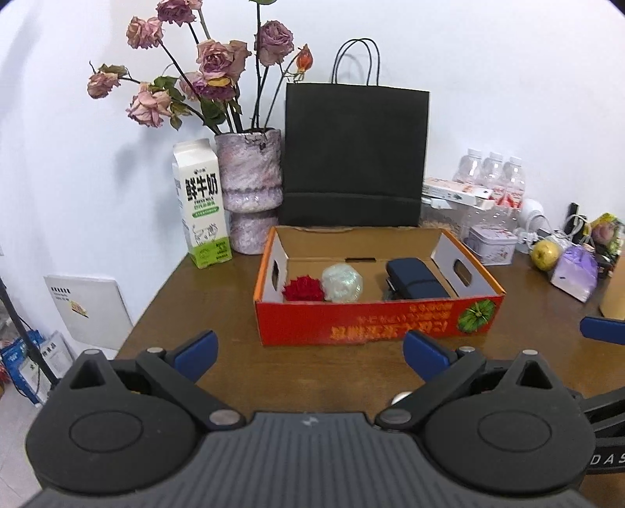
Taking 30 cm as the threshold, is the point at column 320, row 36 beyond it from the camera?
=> yes
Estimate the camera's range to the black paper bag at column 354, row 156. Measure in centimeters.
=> about 48.6 cm
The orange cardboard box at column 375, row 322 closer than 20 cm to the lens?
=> no
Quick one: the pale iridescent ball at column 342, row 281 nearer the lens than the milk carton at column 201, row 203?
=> yes
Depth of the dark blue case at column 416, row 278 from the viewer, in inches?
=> about 16.2 in
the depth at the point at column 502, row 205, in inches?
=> about 22.4 in
